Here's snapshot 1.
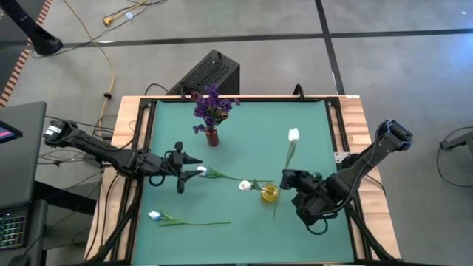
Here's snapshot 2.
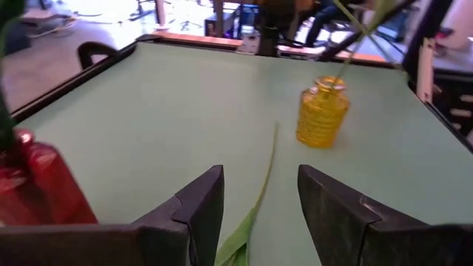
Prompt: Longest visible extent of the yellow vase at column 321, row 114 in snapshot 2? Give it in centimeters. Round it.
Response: 11cm

